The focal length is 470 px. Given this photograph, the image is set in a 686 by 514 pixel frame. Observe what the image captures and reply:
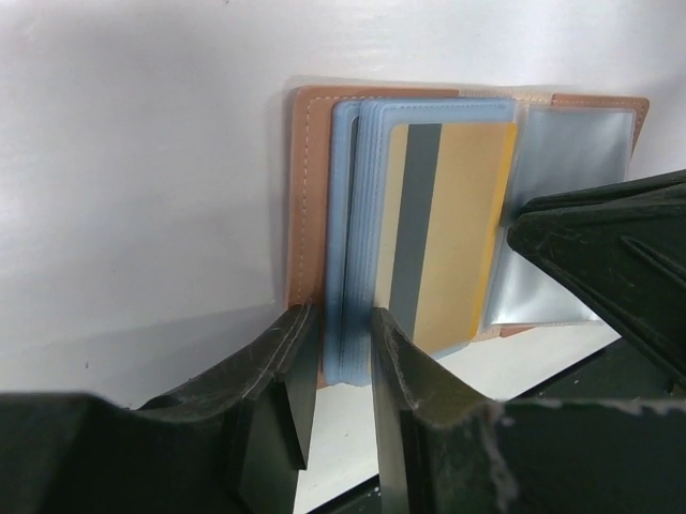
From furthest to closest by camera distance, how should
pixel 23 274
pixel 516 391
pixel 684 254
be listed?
pixel 516 391
pixel 684 254
pixel 23 274

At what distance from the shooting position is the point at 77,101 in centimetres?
10.3

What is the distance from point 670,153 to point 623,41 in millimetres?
80

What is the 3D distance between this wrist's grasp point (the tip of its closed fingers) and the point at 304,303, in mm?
12

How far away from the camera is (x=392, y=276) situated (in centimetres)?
15.2

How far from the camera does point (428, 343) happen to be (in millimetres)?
174

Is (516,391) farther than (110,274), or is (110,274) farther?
(516,391)

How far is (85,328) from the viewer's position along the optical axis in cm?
12.2

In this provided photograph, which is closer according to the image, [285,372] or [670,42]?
[285,372]

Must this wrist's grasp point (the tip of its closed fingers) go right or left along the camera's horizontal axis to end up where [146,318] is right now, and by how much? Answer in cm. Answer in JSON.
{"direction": "left", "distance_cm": 5.4}

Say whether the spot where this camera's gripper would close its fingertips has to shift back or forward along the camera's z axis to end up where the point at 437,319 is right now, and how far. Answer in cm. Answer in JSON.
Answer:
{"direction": "forward", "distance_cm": 2.3}

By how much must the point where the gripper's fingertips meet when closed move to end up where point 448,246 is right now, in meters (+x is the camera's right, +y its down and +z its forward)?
(0.037, -0.022, 0.010)

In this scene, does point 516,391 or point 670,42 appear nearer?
point 670,42

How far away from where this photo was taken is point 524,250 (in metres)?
0.16

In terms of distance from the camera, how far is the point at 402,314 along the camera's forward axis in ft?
0.53

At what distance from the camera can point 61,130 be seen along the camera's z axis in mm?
104

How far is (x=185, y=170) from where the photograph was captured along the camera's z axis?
0.12m

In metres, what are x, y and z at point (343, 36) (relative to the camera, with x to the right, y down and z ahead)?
(0.000, -0.060, 0.126)

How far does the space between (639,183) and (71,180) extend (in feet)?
0.56

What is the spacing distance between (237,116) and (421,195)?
59 millimetres

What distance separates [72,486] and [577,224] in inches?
5.98

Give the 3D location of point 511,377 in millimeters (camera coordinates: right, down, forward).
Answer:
(88, 63, 238)

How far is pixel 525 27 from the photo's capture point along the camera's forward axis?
0.507 ft

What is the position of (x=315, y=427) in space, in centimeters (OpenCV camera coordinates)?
(-1.0, 6.6, 18.0)

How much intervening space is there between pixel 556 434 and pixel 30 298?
12.2 centimetres

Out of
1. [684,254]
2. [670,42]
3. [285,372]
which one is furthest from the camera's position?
[670,42]
